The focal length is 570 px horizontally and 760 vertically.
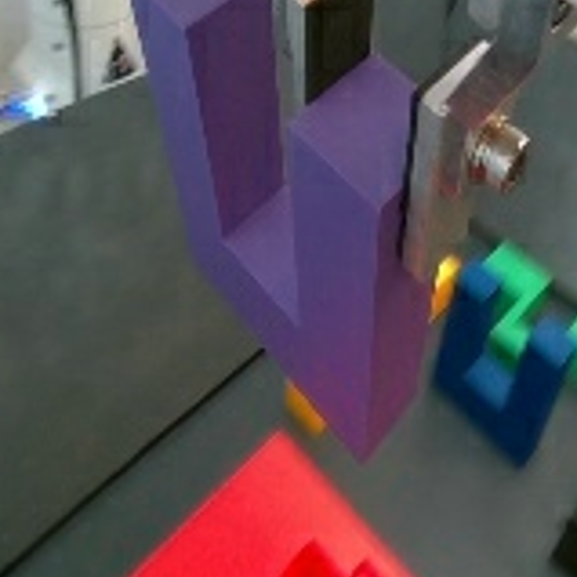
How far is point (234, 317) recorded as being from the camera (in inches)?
20.23

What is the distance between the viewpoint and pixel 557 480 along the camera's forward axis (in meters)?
0.462

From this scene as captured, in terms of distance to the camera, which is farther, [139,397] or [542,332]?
[139,397]

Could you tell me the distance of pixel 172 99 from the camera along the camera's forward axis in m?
0.184

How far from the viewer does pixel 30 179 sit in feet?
1.419

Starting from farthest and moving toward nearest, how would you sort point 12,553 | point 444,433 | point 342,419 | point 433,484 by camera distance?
point 444,433 → point 433,484 → point 12,553 → point 342,419

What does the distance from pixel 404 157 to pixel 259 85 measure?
0.231 feet

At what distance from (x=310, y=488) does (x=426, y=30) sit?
47.8cm

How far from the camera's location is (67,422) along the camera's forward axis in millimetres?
432

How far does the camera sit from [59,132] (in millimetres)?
446

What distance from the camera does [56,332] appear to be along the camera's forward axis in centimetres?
43.3

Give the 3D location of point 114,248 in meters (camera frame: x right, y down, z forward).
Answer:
(-0.136, -0.023, 0.461)

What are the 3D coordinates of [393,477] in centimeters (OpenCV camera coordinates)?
(8.7, 11.7, 46.0)

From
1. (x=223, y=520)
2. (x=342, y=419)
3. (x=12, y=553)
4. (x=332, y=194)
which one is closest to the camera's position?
(x=332, y=194)

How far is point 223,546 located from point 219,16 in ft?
0.887

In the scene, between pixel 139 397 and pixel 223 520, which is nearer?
pixel 223 520

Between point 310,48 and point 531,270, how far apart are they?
0.509 meters

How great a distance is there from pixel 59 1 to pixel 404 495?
0.457 metres

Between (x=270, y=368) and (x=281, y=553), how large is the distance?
179mm

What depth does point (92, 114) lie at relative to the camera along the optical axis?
0.460m

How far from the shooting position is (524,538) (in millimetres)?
429

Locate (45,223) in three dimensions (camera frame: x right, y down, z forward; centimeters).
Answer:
(-17.8, -3.6, 43.5)

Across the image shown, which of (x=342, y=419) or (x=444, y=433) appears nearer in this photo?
(x=342, y=419)
